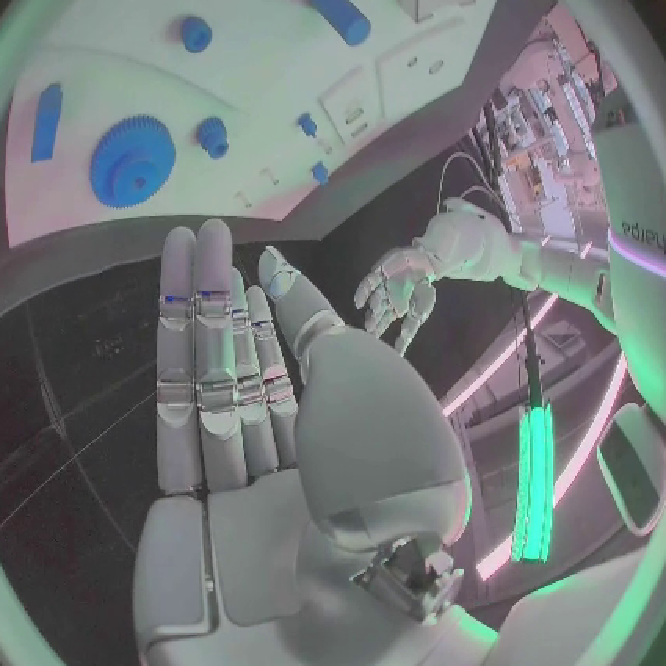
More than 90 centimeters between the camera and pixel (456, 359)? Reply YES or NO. YES
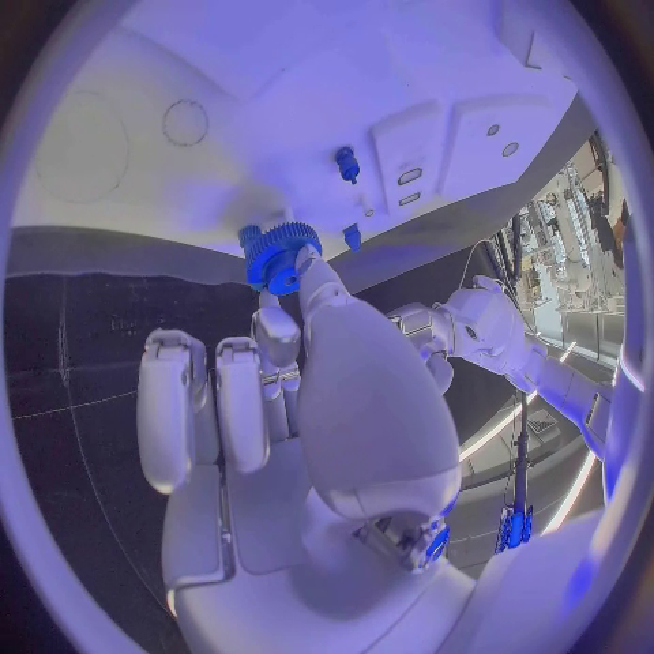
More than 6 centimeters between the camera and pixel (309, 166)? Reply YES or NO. YES
